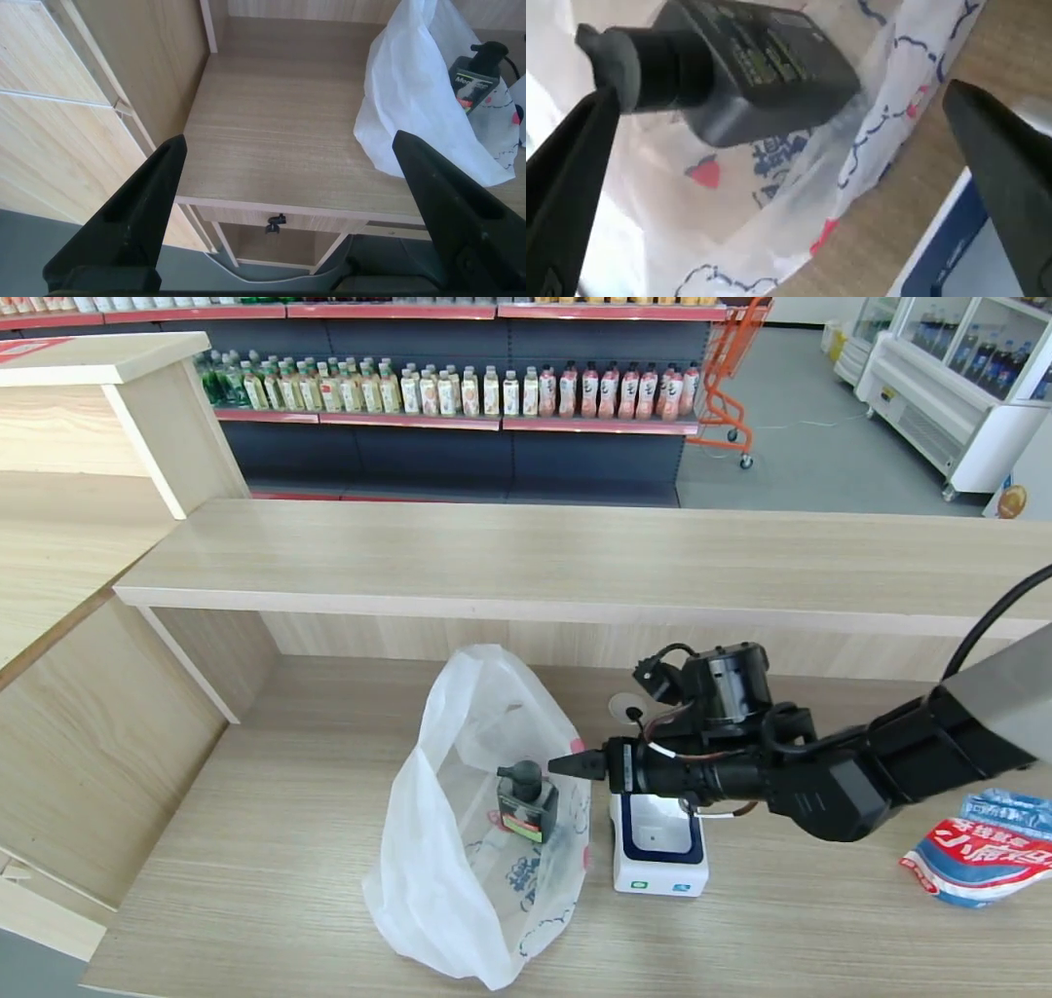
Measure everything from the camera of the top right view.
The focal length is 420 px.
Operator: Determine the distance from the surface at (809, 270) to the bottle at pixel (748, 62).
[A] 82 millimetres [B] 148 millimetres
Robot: [B]
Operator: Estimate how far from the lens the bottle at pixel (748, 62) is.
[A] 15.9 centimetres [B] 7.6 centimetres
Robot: [A]
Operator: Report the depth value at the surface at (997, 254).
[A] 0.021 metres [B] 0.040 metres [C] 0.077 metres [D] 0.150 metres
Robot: [D]
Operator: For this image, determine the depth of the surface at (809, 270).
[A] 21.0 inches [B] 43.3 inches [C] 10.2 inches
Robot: [C]
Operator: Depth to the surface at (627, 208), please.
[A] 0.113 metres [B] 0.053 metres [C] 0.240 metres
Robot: [C]
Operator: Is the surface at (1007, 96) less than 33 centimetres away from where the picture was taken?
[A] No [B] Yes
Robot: [B]
